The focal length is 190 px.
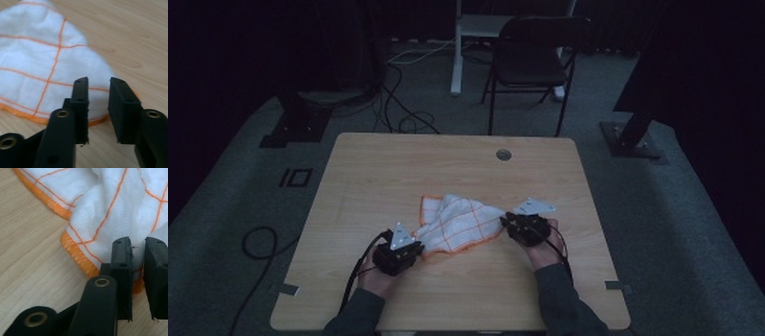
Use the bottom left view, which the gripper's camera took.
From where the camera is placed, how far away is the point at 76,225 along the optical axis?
0.385 ft

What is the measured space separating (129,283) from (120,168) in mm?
94

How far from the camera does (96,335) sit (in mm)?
50

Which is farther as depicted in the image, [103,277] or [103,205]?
[103,205]

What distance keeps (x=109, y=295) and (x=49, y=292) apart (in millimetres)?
73

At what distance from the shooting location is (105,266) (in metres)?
0.085

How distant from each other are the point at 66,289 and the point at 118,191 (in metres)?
0.074

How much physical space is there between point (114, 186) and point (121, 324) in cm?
8.8

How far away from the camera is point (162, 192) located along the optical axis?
0.433 ft

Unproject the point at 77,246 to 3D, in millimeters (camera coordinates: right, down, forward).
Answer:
(-4, -4, 115)

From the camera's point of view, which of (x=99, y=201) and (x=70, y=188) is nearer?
(x=99, y=201)

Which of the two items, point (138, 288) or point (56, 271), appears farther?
point (56, 271)

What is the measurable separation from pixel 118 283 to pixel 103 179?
84 mm

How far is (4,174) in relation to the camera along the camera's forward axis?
0.195 m

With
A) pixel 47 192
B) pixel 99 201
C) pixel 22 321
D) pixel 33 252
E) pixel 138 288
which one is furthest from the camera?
pixel 47 192

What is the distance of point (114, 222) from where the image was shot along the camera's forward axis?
0.356 feet

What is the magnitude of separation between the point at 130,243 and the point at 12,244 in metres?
0.096

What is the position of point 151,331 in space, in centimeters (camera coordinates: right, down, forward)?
(3.9, 4.7, 10.5)

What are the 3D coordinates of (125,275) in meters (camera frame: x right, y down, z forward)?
(0.017, 0.010, 0.075)

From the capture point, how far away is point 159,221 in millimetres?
120

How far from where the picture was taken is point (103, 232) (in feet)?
0.358

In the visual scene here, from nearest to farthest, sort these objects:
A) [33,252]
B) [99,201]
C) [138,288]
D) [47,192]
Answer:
[138,288] < [99,201] < [33,252] < [47,192]

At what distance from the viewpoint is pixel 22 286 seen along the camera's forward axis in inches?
5.31
